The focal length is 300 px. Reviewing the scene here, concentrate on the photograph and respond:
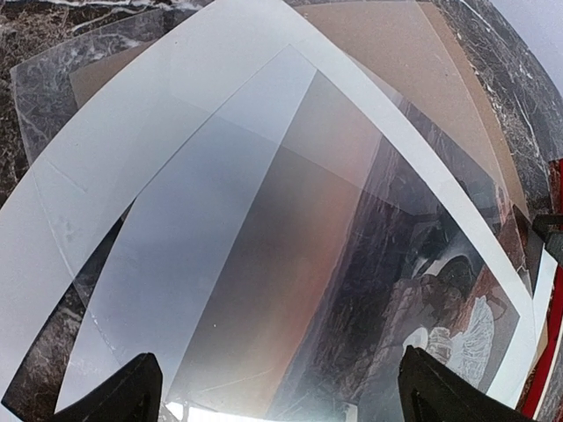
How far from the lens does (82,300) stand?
110 mm

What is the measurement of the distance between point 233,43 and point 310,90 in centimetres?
4.9

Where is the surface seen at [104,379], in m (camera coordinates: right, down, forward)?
(-0.077, 0.076, 0.107)

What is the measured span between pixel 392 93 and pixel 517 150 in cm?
18.7

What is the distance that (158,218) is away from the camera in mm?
125

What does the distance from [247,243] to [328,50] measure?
12.4 cm

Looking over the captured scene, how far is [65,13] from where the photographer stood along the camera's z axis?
0.385ft

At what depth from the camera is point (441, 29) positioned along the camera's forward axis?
21.5 centimetres

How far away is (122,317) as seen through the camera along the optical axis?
11.5 cm

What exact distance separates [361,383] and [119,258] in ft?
0.470

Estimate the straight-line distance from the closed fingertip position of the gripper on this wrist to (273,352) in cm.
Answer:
4.4

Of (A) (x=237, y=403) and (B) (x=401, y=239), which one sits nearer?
(A) (x=237, y=403)

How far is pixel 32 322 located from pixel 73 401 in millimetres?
42

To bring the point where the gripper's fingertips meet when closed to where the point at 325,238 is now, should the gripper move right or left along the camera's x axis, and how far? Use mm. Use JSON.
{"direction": "right", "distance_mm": 23}

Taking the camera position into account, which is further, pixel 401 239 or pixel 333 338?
pixel 401 239

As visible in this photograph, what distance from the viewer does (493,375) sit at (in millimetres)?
192

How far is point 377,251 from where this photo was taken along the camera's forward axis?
0.159 meters

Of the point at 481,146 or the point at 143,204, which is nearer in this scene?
the point at 143,204

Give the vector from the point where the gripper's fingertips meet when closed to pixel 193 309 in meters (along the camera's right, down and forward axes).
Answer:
(-0.038, -0.011, 0.033)

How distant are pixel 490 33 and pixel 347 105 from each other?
0.288m

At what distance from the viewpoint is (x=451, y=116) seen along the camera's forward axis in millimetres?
196

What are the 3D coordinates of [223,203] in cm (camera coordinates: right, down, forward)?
(-2.3, -0.4, 13.4)

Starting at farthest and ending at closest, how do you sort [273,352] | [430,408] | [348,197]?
[348,197], [273,352], [430,408]

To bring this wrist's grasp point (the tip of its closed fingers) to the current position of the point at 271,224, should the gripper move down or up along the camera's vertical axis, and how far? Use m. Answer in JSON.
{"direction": "up", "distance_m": 0.048}

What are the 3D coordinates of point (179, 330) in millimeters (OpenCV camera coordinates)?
(-42, 52, 122)

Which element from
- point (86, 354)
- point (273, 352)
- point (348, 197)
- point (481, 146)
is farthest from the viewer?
point (481, 146)

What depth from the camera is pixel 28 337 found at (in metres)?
0.098
